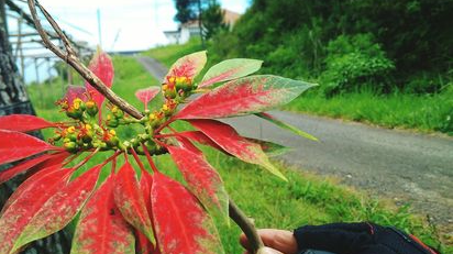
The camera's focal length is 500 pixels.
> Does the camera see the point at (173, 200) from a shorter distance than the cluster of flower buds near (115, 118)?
yes
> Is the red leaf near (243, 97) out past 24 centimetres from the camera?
yes
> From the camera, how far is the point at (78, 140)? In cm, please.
approximately 38 centimetres
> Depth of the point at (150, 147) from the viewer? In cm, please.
approximately 38 centimetres
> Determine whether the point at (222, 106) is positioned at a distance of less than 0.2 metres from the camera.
no
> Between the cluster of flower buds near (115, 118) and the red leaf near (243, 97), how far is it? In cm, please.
approximately 11 centimetres
